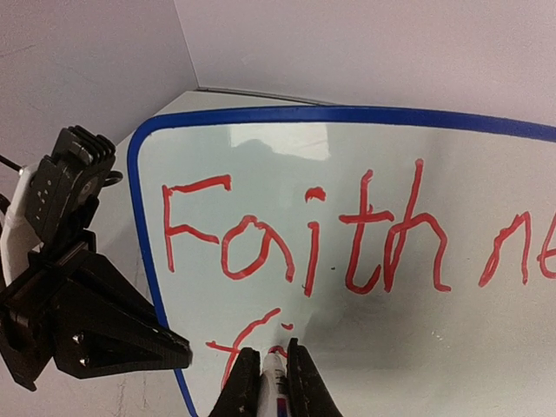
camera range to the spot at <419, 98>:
16.3 inches
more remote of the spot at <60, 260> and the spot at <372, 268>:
the spot at <60, 260>
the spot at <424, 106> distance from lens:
16.4 inches
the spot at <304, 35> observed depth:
17.5 inches
